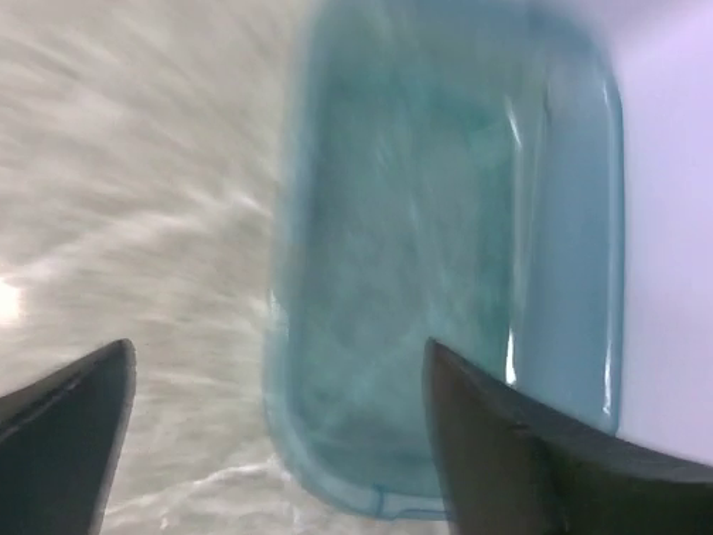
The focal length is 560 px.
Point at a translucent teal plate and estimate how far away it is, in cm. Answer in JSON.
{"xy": [451, 211], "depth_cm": 45.7}
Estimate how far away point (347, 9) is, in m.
0.451
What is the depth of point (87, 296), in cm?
37.1
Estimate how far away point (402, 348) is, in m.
0.431
